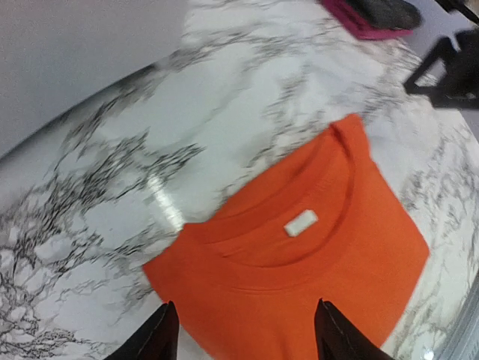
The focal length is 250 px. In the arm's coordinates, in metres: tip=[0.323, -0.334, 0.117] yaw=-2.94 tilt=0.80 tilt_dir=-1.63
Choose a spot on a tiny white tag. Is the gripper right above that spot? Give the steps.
Tiny white tag: pixel (301, 223)
Going straight down, the gripper lands at: (216, 295)
Error right in the image ≈ 0.071 m
Error up in the image ≈ 0.057 m
Image right, in the arm's axes = (cos(yaw), sin(yaw)) = (cos(-2.94), sin(-2.94)) = (-0.980, -0.200)
Image up, in the arm's axes = (-sin(yaw), cos(yaw)) = (0.200, -0.980)
Move = error right × image right + error up × image up = 0.071 × (-0.980, -0.200) + 0.057 × (0.200, -0.980) = (-0.058, -0.070) m
Goal = tip + move = (0.323, -0.334) + (-0.058, -0.070) = (0.265, -0.404) m
Distance to move = √((-0.058)² + (-0.070)²) = 0.091 m
Lined up (within 0.02 m)? 0.091 ≥ 0.02, so no
